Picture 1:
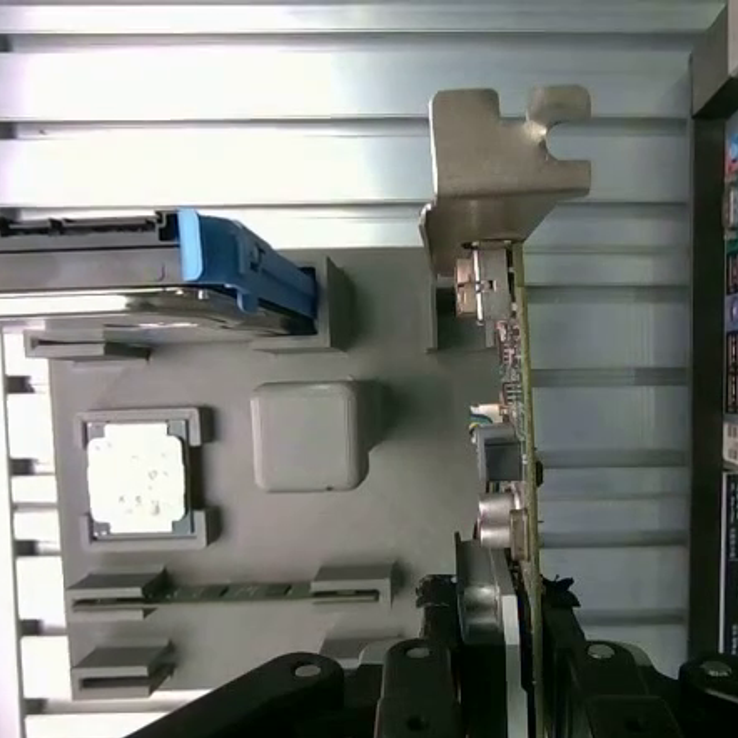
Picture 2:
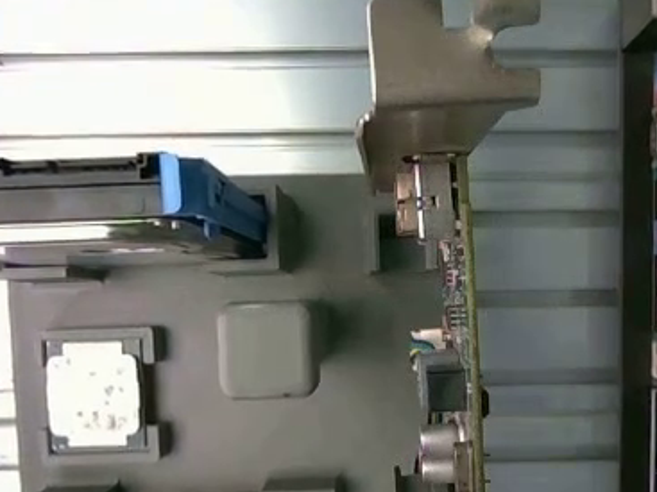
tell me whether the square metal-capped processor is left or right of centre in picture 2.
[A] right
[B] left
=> B
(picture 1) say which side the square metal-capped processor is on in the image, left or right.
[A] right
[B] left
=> B
